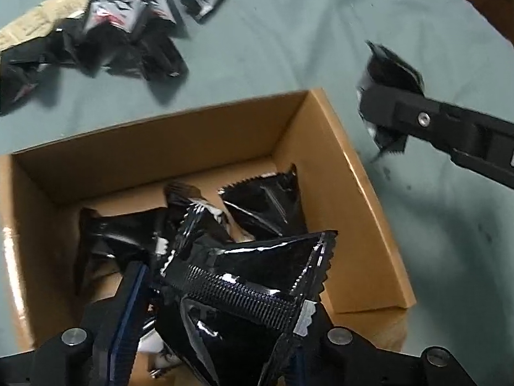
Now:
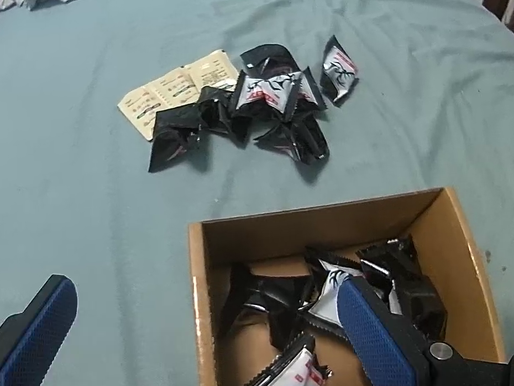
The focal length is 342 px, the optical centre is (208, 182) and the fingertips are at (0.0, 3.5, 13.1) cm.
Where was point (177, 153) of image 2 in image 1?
[24, 92]
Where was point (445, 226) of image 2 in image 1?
[315, 133]
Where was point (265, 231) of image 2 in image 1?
[97, 159]
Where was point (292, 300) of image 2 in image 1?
[144, 238]
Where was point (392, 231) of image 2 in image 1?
[257, 152]
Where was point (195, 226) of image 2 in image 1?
[4, 158]
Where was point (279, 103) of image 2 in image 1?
[125, 23]
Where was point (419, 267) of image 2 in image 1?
[300, 203]
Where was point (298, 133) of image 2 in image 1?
[148, 52]
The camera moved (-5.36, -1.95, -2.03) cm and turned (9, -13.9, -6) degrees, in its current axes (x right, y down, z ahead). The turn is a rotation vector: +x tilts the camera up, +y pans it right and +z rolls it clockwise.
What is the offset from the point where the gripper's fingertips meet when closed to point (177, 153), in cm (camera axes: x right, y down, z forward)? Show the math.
In image 1: (24, 92)
Lens distortion: too large to triangulate
Estimated depth ≈ 30.6 cm
Right of the camera = (x - centre x) × depth / focal length = (177 - 208) × 30.6 / 342 = -2.8 cm
Down from the camera = (y - centre y) × depth / focal length = (153 - 182) × 30.6 / 342 = -2.6 cm
Offset = (right, down, depth) - fingertips = (-2.8, -2.6, 30.6) - (0.0, 3.5, 13.1) = (-2.8, -6.1, 17.5) cm
Would closing now pinch that exact spot? no
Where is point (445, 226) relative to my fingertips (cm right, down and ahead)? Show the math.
In image 1: (315, 133)
Lens distortion: too large to triangulate
Estimated depth ≈ 18.7 cm
Right of the camera ≈ 15.9 cm
Down from the camera ≈ 2.9 cm
Offset = (right, down, depth) - fingertips = (15.9, 2.9, 18.7) - (0.0, 3.5, 13.1) = (15.9, -0.6, 5.6) cm
Would closing now pinch that exact spot? no
